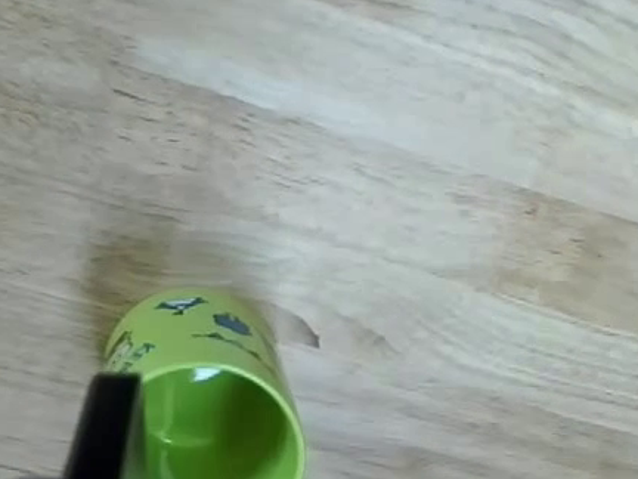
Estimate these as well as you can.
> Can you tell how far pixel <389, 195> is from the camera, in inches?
19.9 in.
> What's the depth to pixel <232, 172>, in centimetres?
49.1 cm.
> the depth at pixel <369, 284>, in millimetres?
516 mm.
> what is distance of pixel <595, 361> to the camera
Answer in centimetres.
54.5 cm.
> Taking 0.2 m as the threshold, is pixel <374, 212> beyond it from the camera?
Yes.
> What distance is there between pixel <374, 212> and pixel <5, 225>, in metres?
0.169 m.
